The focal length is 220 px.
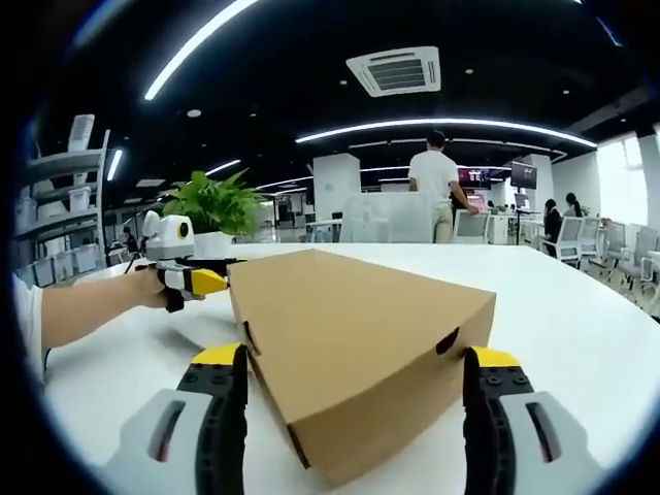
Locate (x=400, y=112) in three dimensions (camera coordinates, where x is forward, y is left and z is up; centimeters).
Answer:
(298.1, -89.1, 229.4)

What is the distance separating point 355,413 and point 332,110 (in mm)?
3682

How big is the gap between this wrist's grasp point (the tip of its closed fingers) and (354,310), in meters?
0.020

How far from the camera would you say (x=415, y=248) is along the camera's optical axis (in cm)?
83.1

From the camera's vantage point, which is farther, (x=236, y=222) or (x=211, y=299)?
(x=236, y=222)

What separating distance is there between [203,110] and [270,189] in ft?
10.442

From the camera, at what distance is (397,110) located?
292.0cm

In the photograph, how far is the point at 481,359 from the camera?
7.8 centimetres

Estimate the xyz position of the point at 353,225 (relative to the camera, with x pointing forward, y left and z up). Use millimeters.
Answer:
(1102, -33, 133)

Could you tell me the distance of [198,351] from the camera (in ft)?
0.693

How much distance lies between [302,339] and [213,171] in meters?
5.962

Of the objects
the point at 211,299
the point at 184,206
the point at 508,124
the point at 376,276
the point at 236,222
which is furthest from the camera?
the point at 508,124

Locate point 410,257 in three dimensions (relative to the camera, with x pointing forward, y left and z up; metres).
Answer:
(0.683, -0.208, -0.019)

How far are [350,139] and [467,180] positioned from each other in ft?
9.268

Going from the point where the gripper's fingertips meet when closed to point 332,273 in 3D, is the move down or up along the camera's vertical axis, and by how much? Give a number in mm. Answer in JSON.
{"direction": "up", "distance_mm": 34}

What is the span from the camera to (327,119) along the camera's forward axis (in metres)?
3.194

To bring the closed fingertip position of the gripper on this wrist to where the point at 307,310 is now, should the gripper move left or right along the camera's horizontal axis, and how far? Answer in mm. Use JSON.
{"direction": "left", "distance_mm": 36}

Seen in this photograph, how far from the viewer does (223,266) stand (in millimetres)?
293

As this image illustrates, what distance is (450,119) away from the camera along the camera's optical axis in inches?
116.17

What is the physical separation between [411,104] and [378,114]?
616 mm

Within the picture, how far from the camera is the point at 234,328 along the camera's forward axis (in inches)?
10.98

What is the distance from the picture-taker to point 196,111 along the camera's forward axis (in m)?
2.107

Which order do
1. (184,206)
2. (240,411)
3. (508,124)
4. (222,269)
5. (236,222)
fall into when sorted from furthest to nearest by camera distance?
(508,124) > (236,222) > (184,206) > (222,269) > (240,411)

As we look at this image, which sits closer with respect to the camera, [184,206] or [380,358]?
[380,358]

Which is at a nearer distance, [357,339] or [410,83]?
[357,339]

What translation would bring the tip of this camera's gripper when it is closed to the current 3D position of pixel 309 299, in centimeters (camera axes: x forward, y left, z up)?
(2.4, 3.8, 2.1)

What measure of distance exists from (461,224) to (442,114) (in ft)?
7.267
